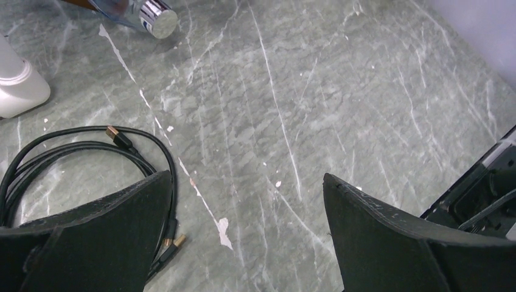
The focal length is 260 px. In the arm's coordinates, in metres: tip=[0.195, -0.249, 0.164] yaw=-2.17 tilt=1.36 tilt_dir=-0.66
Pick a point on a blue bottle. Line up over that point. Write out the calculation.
Blue bottle: at (147, 15)
Where the gripper would land: (215, 223)
Offset right in the picture ~ -0.094 m
Offset up in the picture ~ 0.186 m
Picture right, in the arm's axes = (cos(yaw), sin(yaw)) = (cos(-2.17), sin(-2.17)) = (-0.564, -0.826)
Picture up, in the arm's axes = (-sin(yaw), cos(yaw)) = (0.826, -0.564)
Move = offset right * picture right + offset up * picture up = -0.094 * (-0.564, -0.826) + 0.186 * (0.826, -0.564) = (0.207, -0.027) m
Target = tip + move = (0.195, -0.249) + (0.207, -0.027) = (0.402, -0.276) m
Length of the move = sqrt(0.207**2 + (-0.027)**2) = 0.209 m
Already lined up (within 0.02 m)? 0.209 >= 0.02, so no
